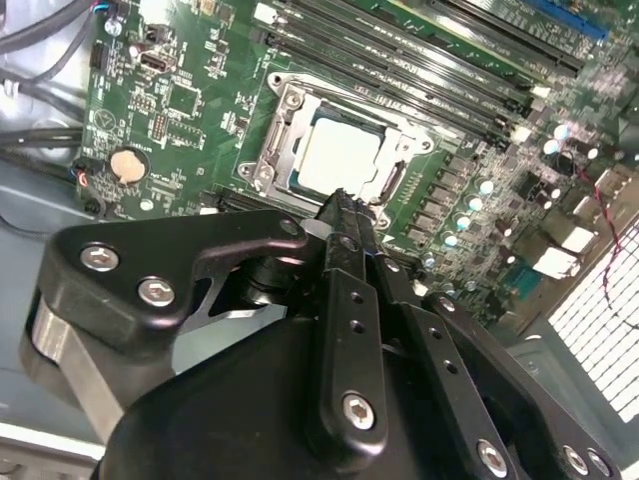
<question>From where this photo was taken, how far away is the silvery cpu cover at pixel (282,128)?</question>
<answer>About 0.224 m</answer>
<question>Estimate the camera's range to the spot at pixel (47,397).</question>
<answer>About 0.144 m</answer>
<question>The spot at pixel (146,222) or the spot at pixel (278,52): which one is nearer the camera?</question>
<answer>The spot at pixel (146,222)</answer>
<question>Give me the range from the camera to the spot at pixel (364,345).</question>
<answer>About 0.077 m</answer>
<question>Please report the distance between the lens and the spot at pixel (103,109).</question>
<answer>About 0.225 m</answer>
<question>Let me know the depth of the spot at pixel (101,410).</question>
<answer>About 0.064 m</answer>
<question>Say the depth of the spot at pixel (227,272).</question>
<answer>About 0.095 m</answer>
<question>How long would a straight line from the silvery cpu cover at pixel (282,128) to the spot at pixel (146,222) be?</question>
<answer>About 0.153 m</answer>
